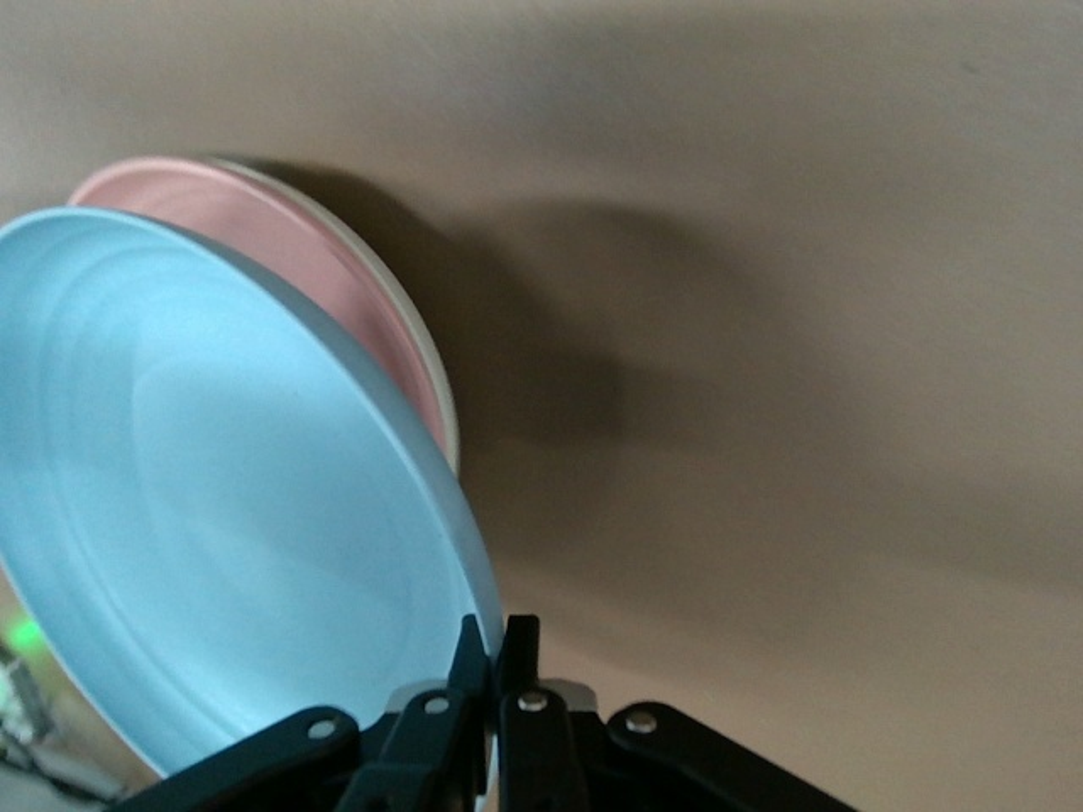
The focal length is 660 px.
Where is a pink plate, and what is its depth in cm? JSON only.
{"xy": [288, 235], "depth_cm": 24.6}
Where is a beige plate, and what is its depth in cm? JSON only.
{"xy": [434, 381], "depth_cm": 24.4}
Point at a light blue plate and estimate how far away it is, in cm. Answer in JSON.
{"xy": [203, 506], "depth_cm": 19.5}
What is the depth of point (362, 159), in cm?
24.4
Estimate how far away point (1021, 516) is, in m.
0.198
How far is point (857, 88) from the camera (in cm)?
16.8
